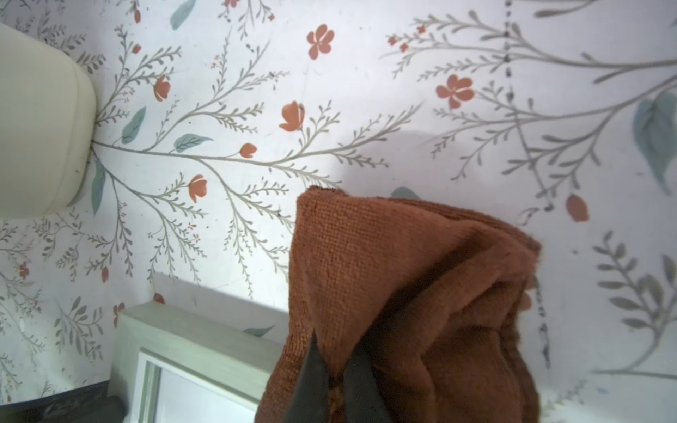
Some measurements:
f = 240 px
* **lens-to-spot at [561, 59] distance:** 4 inches
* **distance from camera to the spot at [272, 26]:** 5 inches
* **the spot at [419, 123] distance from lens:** 4 inches
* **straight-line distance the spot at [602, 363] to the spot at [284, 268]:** 5 inches
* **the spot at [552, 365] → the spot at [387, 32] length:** 6 inches
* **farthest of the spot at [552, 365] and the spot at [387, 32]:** the spot at [387, 32]
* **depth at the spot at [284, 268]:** 5 inches
